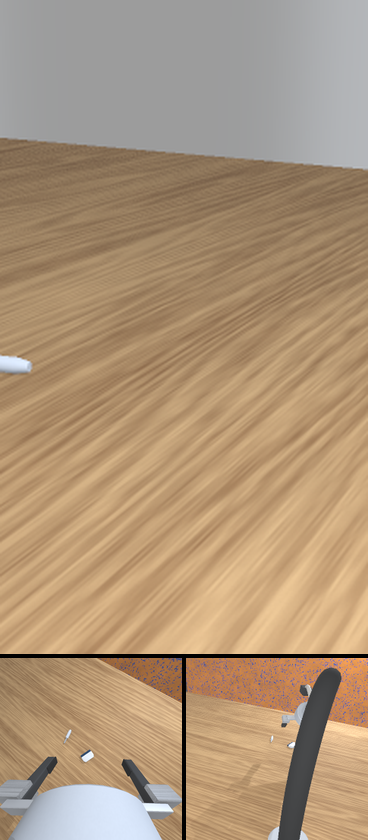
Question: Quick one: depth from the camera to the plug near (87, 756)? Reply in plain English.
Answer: The depth is 19.5 cm.

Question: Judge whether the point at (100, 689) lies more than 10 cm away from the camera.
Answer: Yes

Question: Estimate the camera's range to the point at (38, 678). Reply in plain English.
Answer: That's 26.1 cm.

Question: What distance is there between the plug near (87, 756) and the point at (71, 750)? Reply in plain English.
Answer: 5.3 cm or so.

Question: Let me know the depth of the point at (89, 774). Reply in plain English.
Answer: 19.6 cm.

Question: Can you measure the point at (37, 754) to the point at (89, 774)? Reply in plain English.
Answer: That's roughly 17.1 cm.

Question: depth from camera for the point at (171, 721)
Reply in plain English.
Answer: Looks like 20.9 cm.

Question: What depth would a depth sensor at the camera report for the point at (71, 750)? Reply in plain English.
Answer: 21.0 cm, roughly.

